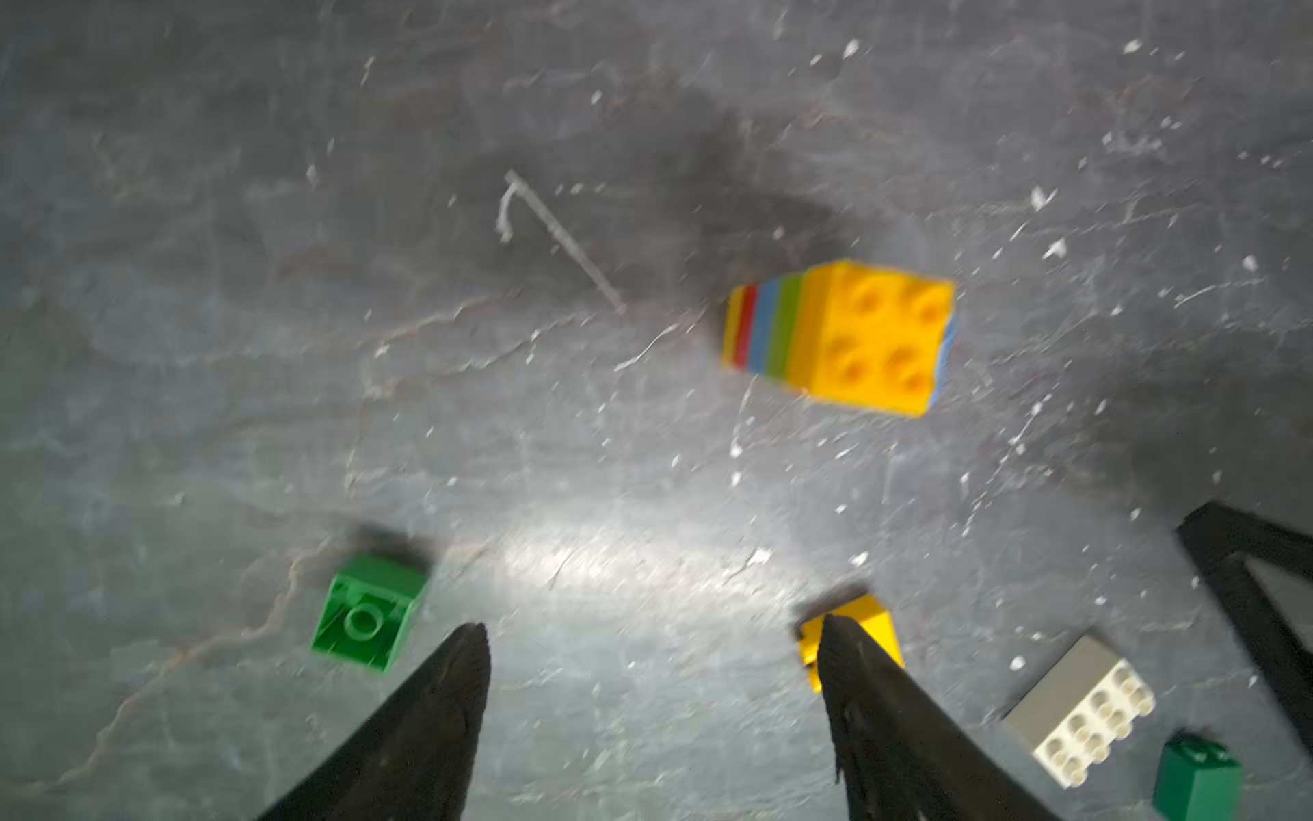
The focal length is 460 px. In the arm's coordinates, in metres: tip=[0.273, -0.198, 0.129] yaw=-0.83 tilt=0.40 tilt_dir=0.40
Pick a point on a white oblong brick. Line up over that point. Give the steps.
White oblong brick: at (1078, 710)
Spot straight below the gripper: (620, 485)
Error right in the picture ≈ 0.228 m
Error up in the picture ≈ -0.115 m
Picture right, in the arm's axes = (cos(yaw), sin(yaw)) = (cos(-0.83), sin(-0.83)) = (0.675, -0.738)
Picture up, in the arm's axes = (-sin(yaw), cos(yaw)) = (0.738, 0.675)
Move = error right · picture right + error up · picture up = 0.228 · (0.675, -0.738) + (-0.115) · (0.738, 0.675) = (0.069, -0.246) m
New position = tip + move = (0.273, -0.198) + (0.069, -0.246) = (0.342, -0.444) m
Length of the move = √(0.069² + (-0.246)²) = 0.255 m
Lined up already (within 0.02 m)? 0.255 ≥ 0.02, so no
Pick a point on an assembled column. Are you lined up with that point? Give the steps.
Assembled column: at (837, 334)
Spot straight below the gripper: (620, 485)
Error right in the picture ≈ 0.048 m
Error up in the picture ≈ 0.062 m
Picture right, in the arm's axes = (cos(yaw), sin(yaw)) = (cos(-0.83), sin(-0.83)) = (0.675, -0.738)
Picture up, in the arm's axes = (-sin(yaw), cos(yaw)) = (0.738, 0.675)
Move = error right · picture right + error up · picture up = 0.048 · (0.675, -0.738) + 0.062 · (0.738, 0.675) = (0.078, 0.006) m
New position = tip + move = (0.273, -0.198) + (0.078, 0.006) = (0.351, -0.192) m
Length of the move = √(0.078² + 0.006²) = 0.078 m
Lined up (within 0.02 m)? 0.078 ≥ 0.02, so no
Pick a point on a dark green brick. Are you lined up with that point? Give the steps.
Dark green brick: at (1196, 778)
Spot straight below the gripper: (620, 485)
Error right in the picture ≈ 0.312 m
Error up in the picture ≈ -0.164 m
Picture right, in the arm's axes = (cos(yaw), sin(yaw)) = (cos(-0.83), sin(-0.83)) = (0.675, -0.738)
Picture up, in the arm's axes = (-sin(yaw), cos(yaw)) = (0.738, 0.675)
Move = error right · picture right + error up · picture up = 0.312 · (0.675, -0.738) + (-0.164) · (0.738, 0.675) = (0.090, -0.341) m
New position = tip + move = (0.273, -0.198) + (0.090, -0.341) = (0.363, -0.539) m
Length of the move = √(0.090² + (-0.341)²) = 0.353 m
Lined up (within 0.02 m)? 0.353 ≥ 0.02, so no
